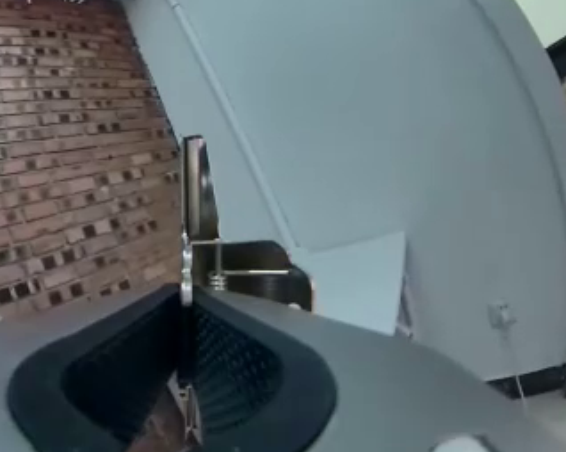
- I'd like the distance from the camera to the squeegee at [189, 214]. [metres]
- 0.138 m.
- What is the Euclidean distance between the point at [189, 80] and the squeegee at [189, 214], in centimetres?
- 119.1 cm.
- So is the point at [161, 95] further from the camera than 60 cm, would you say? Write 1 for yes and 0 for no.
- 1
